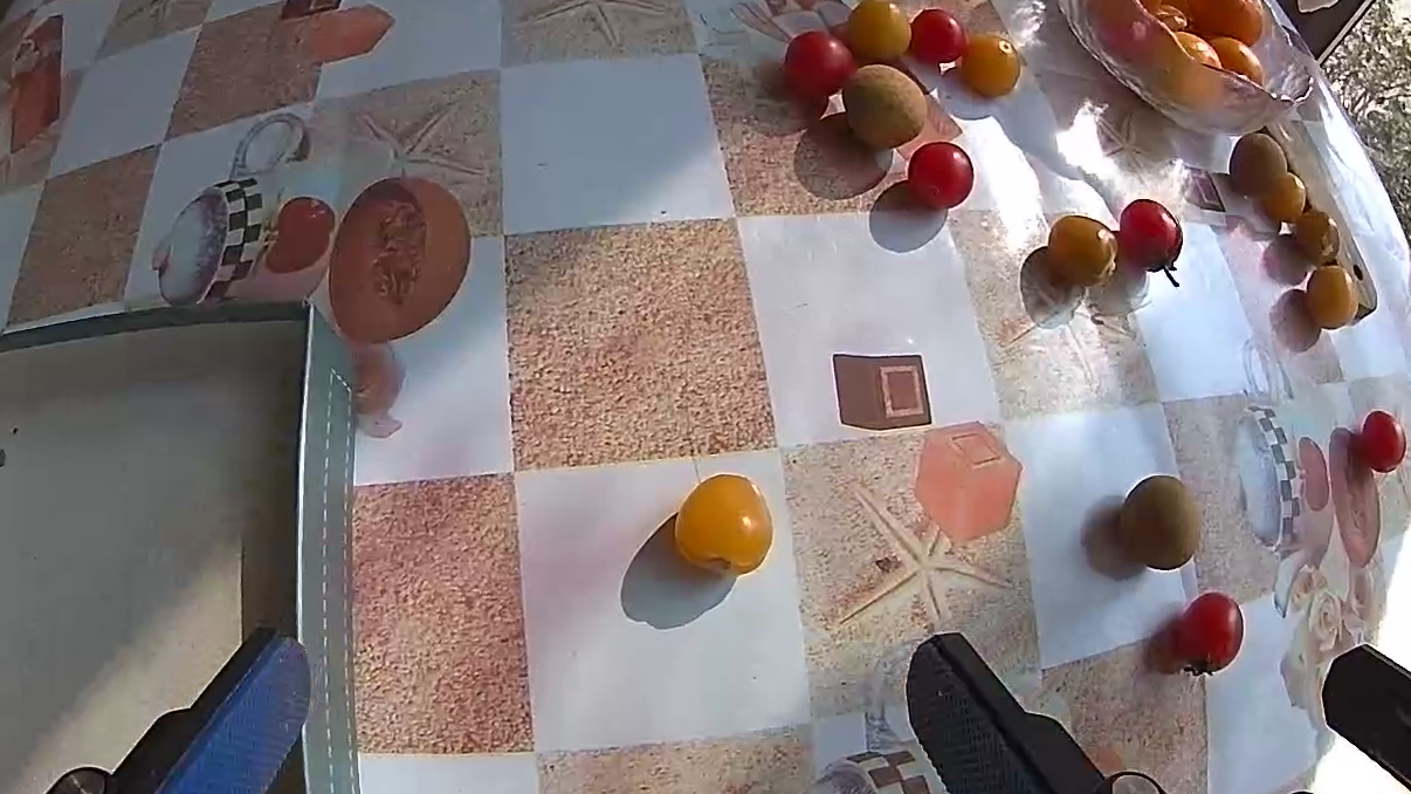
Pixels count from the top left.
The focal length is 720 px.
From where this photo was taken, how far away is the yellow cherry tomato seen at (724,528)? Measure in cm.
15 cm
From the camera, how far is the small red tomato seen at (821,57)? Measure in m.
0.19 m
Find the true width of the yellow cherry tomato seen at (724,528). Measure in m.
0.02 m
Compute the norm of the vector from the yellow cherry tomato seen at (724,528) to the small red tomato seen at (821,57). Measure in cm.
14 cm
